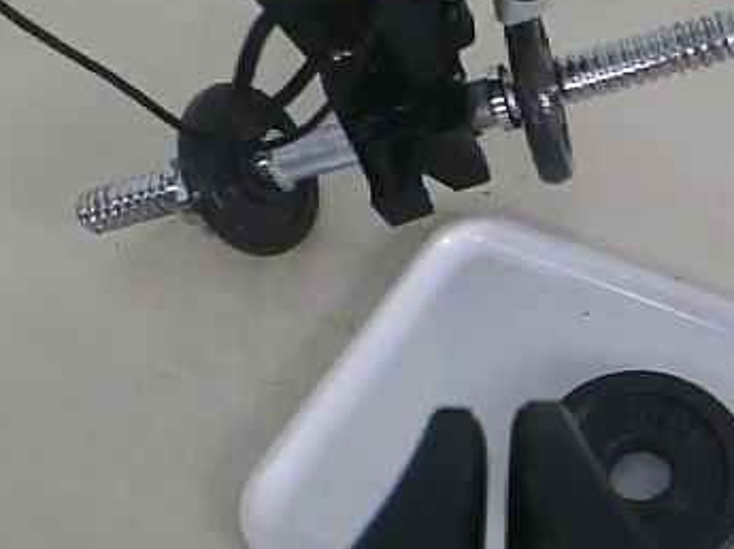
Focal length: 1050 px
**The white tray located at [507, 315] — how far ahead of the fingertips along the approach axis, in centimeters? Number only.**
35.1

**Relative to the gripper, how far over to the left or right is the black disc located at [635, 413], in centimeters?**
6.1 to the right

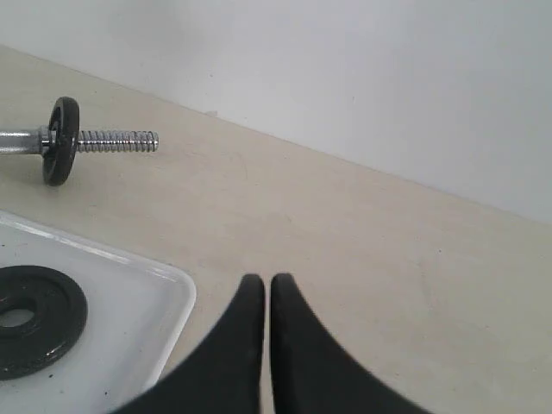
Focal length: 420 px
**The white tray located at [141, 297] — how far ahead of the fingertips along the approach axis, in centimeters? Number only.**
19.6

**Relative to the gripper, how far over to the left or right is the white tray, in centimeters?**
10.6 to the left

